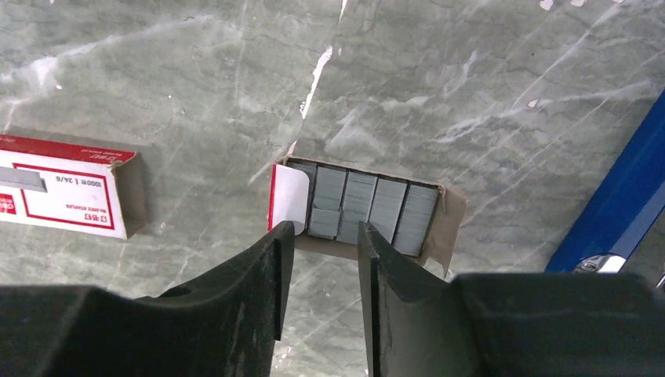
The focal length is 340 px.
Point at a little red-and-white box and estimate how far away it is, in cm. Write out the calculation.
Location: (84, 196)
Endpoints: (66, 228), (77, 145)
Span in the image = sqrt((77 - 66)^2 + (228 - 145)^2) = 84 px
True span: about 3.9 cm
Depth = focal length * true span / span in the image = 340 * 3.9 / 84 = 15.8 cm
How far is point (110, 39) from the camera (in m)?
0.140
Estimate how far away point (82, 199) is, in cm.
15.1
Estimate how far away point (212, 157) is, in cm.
15.6
